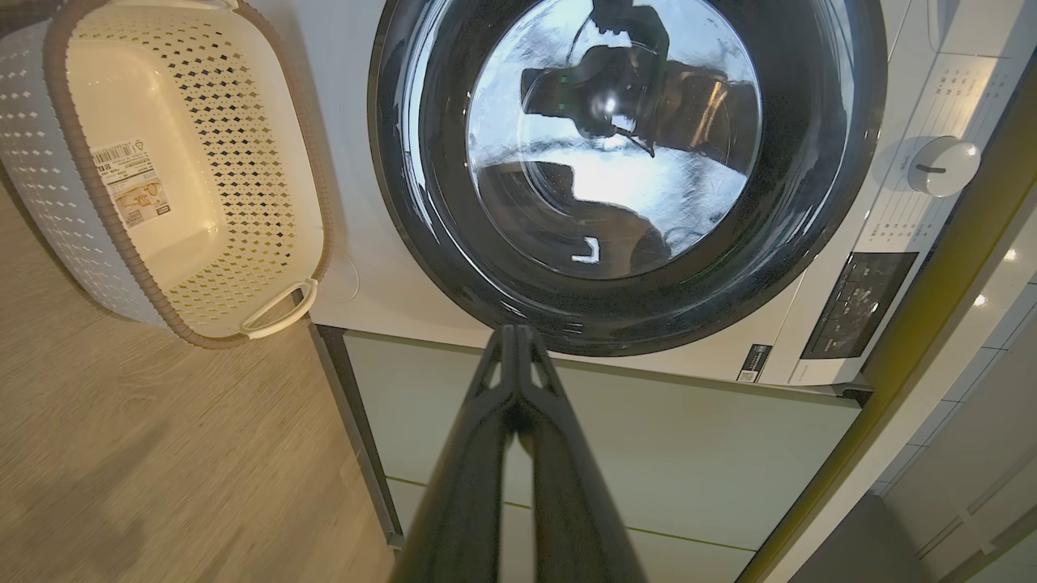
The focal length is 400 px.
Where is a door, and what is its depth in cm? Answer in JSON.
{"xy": [420, 202], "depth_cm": 44.8}
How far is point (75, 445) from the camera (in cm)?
35.8
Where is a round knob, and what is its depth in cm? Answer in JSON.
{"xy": [940, 166], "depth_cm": 34.5}
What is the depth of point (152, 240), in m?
0.415
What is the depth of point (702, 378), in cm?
52.4
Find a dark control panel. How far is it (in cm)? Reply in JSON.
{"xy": [859, 303], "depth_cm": 43.6}
